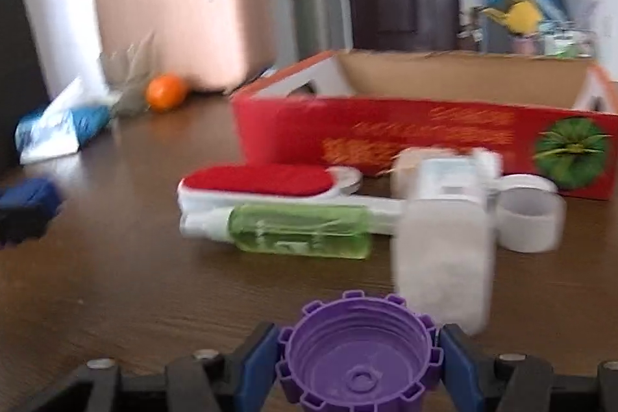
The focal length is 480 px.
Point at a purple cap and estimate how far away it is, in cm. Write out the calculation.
Location: (359, 372)
Edges: (279, 357), (441, 371)
Size in the image = √((441 − 279)² + (371 − 357)²) = 163 px
Real size ≈ 4.2 cm
Distance = focal length × real size / size in the image = 480 × 4.2 / 163 = 12.4 cm
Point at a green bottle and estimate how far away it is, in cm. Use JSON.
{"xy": [300, 230], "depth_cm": 28.9}
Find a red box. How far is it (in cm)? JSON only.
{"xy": [424, 135], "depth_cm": 36.7}
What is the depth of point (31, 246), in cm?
34.4
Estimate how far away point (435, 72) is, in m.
0.557
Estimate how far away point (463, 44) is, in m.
4.392
